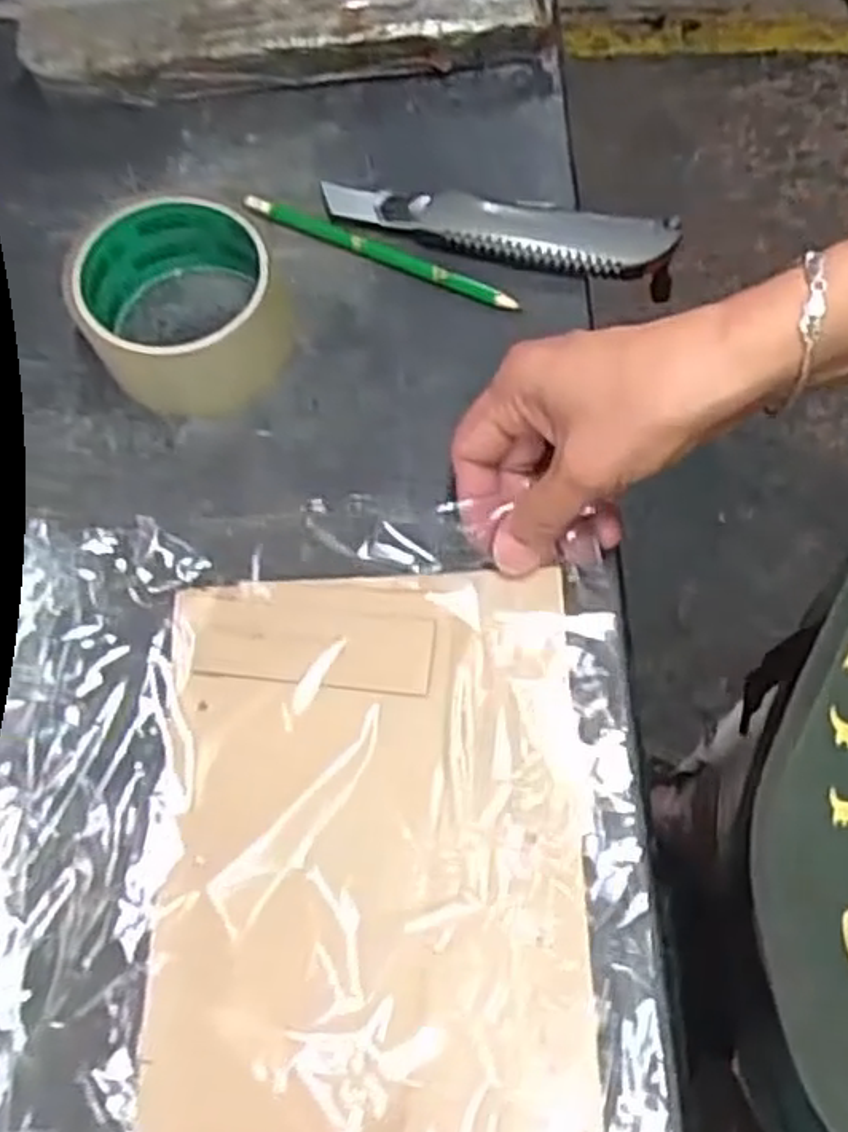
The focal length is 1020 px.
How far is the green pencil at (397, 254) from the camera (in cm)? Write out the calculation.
Edge pixels: (242, 200), (519, 305)
True size across the view ≈ 14.8 cm
Size in the image = √((519 - 242)² + (305 - 200)²) = 296 px
Depth = focal length · true size / size in the image = 1020 · 14.8 / 296 = 51.0 cm
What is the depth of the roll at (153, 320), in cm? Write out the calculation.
Edge pixels: (65, 304), (290, 304)
True size across the view ≈ 10.4 cm
Size in the image = 290 - 65 = 225 px
Depth = focal length · true size / size in the image = 1020 · 10.4 / 225 = 47.1 cm
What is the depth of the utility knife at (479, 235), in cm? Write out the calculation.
Edge pixels: (324, 206), (672, 254)
True size across the view ≈ 17.7 cm
Size in the image = √((672 - 324)² + (254 - 206)²) = 351 px
Depth = focal length · true size / size in the image = 1020 · 17.7 / 351 = 51.4 cm
